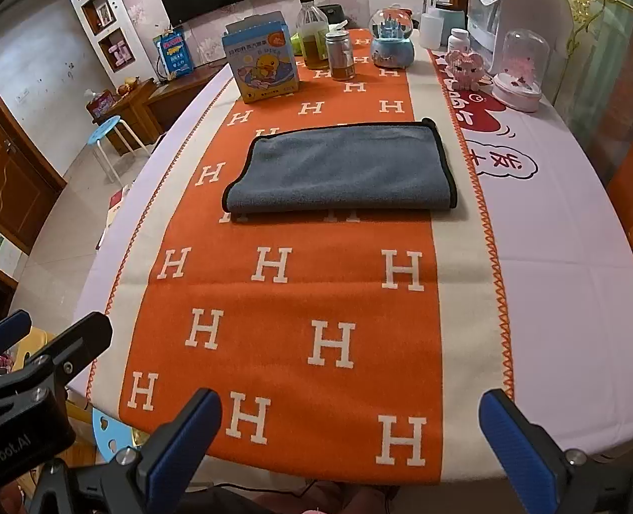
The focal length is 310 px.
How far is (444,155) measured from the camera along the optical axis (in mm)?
383

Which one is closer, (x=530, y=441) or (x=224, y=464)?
(x=530, y=441)

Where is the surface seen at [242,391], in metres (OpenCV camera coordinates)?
(-0.077, 0.133, 0.282)

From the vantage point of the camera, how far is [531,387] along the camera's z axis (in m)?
0.223

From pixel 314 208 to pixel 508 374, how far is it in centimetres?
28.7

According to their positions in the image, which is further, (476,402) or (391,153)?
(391,153)

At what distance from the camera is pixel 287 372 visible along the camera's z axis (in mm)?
284

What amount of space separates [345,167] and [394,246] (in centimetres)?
14.1

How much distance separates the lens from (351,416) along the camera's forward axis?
0.249 meters

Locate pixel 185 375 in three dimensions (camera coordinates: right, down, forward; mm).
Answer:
(-151, 126, 303)

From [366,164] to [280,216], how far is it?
134mm

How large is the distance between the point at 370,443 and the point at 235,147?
1.640 ft

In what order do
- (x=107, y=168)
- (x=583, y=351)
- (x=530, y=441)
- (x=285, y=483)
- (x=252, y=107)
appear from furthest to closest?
(x=107, y=168), (x=285, y=483), (x=252, y=107), (x=583, y=351), (x=530, y=441)

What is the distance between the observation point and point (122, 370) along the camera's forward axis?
1.058 feet

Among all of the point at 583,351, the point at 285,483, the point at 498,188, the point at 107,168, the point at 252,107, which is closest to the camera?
the point at 583,351

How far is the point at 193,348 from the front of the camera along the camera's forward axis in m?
0.319

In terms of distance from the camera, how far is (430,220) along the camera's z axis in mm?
348

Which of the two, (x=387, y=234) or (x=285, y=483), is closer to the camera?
(x=387, y=234)

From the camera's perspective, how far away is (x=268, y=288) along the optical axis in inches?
13.41

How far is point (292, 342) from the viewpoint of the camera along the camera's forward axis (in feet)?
0.985

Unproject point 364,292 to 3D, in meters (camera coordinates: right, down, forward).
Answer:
(0.050, 0.036, 0.314)

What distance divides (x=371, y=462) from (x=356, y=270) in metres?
0.197

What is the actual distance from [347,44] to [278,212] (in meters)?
0.420
